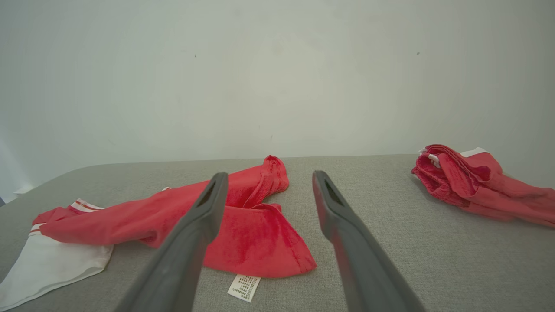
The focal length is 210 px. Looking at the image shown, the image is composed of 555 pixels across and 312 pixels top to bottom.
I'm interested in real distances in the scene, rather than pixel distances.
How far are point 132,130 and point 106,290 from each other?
625 millimetres

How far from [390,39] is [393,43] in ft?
0.04

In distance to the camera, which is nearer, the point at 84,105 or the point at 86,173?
the point at 86,173

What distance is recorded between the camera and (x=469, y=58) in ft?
1.61

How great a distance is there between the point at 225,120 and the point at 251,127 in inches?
3.19

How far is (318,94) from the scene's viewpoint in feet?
1.89

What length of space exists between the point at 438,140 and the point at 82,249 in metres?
0.80

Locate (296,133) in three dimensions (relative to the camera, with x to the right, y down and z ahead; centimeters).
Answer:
(5.6, -11.5, 62.9)

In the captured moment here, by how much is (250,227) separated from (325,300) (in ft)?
0.34

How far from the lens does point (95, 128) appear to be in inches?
28.26

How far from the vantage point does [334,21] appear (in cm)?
50.3

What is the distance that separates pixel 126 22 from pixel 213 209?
0.76m

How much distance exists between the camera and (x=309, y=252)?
22.2cm

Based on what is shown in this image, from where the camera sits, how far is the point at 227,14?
528 millimetres

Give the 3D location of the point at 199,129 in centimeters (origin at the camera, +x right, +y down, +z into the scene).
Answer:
(-24.8, -13.4, 66.5)

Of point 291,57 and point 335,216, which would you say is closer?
point 335,216

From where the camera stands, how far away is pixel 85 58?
623mm

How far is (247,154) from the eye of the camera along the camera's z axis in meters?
0.68

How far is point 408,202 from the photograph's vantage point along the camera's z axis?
303 mm

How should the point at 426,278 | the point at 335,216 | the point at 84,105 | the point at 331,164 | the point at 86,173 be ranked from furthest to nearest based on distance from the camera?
the point at 84,105 > the point at 86,173 > the point at 331,164 > the point at 426,278 > the point at 335,216

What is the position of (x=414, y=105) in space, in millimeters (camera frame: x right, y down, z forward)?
(361, -177, 552)

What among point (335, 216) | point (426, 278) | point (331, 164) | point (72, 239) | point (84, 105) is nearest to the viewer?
point (335, 216)

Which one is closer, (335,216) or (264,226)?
(335,216)
